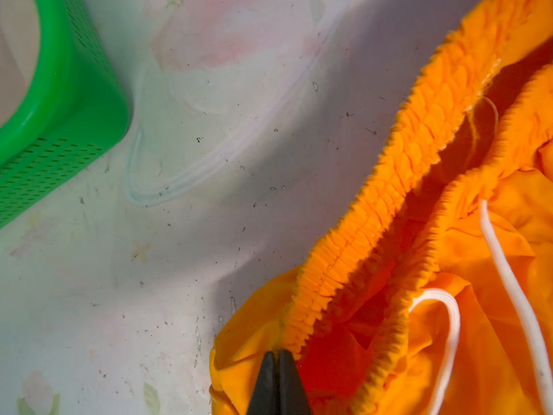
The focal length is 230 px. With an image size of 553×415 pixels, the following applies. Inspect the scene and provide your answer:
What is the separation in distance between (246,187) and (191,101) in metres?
0.10

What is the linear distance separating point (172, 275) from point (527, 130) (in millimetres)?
277

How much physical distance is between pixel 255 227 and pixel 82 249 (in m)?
0.18

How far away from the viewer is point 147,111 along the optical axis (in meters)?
0.24

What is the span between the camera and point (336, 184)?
20.1 centimetres

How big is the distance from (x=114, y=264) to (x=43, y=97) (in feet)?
0.48

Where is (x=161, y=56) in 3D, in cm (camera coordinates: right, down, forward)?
(-11.2, -13.6, 23.7)

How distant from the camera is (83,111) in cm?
18.1

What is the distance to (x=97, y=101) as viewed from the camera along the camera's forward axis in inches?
7.36

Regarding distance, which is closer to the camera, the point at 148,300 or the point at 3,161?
the point at 3,161

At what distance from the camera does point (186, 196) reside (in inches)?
8.79

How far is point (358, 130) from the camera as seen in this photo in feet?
0.66

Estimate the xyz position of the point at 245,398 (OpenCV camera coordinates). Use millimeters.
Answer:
(-16, 90, 111)

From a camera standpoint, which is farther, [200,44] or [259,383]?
[200,44]

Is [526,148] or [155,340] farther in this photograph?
[155,340]

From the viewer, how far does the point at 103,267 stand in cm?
23.3

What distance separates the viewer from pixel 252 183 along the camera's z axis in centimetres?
21.4

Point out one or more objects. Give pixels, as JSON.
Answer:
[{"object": "drawstring", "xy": [513, 287]}, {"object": "waistband", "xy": [401, 180]}]
